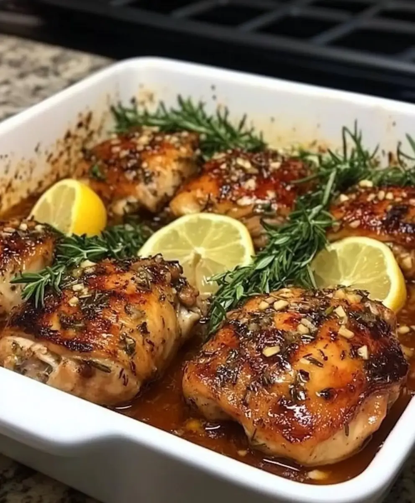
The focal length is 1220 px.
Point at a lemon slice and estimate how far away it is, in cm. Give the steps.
Pixel: (203, 246)
Edges: (143, 245), (253, 248)
Span in pixels = √((253 - 143)² + (248 - 245)²) = 110 px
True span ≈ 5.8 cm
Depth = focal length · true span / span in pixels = 1220 · 5.8 / 110 = 64.3 cm
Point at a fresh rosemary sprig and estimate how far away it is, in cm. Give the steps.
Pixel: (295, 231)
Edges: (212, 331), (361, 138)
Span in pixels = √((361 - 212)² + (331 - 138)²) = 244 px
True span ≈ 12.7 cm
Depth = focal length · true span / span in pixels = 1220 · 12.7 / 244 = 63.5 cm
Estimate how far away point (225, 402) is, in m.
0.522
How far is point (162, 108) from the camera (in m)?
0.770
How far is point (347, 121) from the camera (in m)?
0.714
